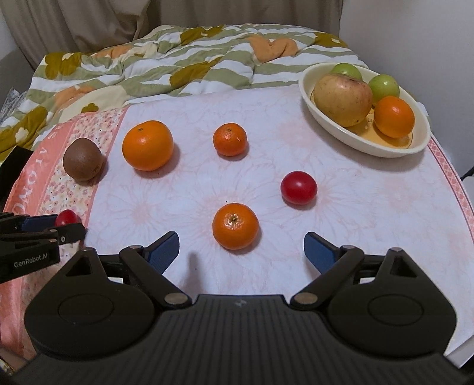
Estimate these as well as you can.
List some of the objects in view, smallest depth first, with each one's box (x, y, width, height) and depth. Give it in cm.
- orange fruit: [212, 203, 47, 47]; 16.2 cm
- orange fruit: [122, 121, 52, 50]; 20.4 cm
- brown kiwi: [63, 137, 41, 45]; 20.8 cm
- orange fruit: [374, 96, 41, 43]; 20.9 cm
- orange fruit: [213, 123, 34, 34]; 21.7 cm
- white oval bowl: [299, 62, 132, 96]; 21.9 cm
- green round fruit: [368, 74, 32, 32]; 24.2 cm
- green round fruit: [330, 63, 32, 18]; 25.3 cm
- green striped blanket: [0, 24, 366, 138]; 75.6 cm

